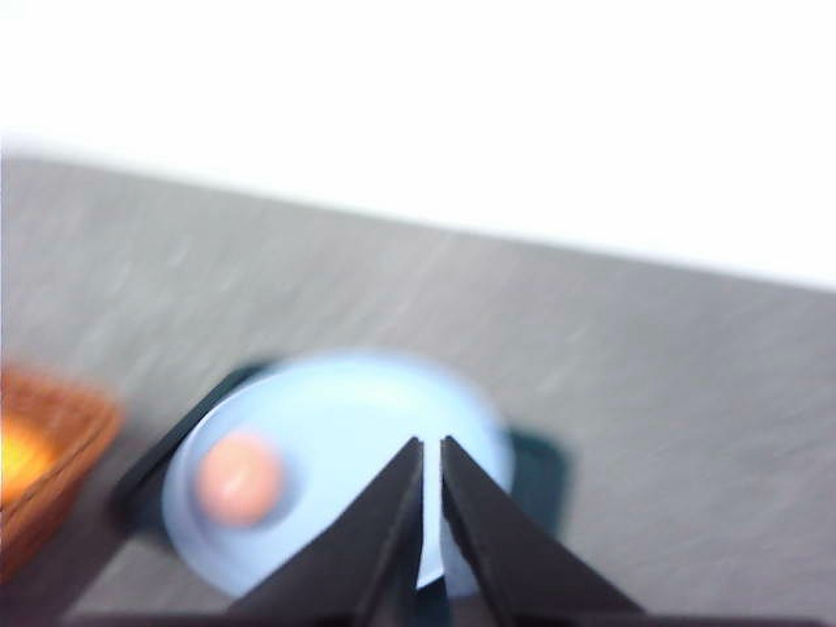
Prompt: Along the camera axes (x forward, y left, z up), how far is the egg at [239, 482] from the camera in each direction? Give signed values in cm.
Response: (32.4, 10.4, -9.3)

